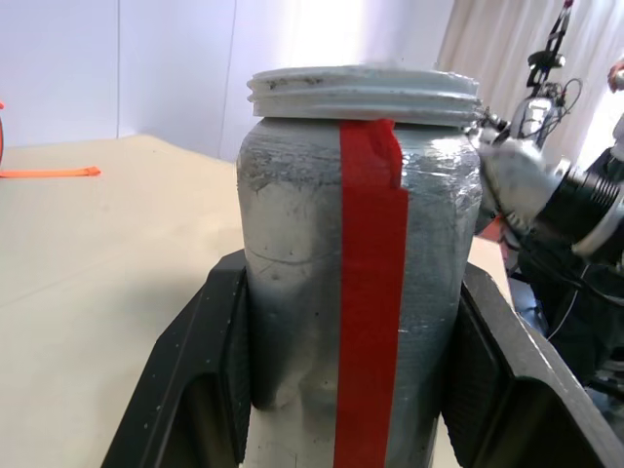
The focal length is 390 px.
Prompt: If this photo were turned upside down, which would then appear lower in it: the lid at (356, 92) or the red tape strip at (373, 195)?
Response: The lid.

Prompt: If a horizontal line sweeps up the photo from its bottom edge, which would it touch first, the red tape strip at (373, 195) or the lid at (356, 92)?
Response: The red tape strip.

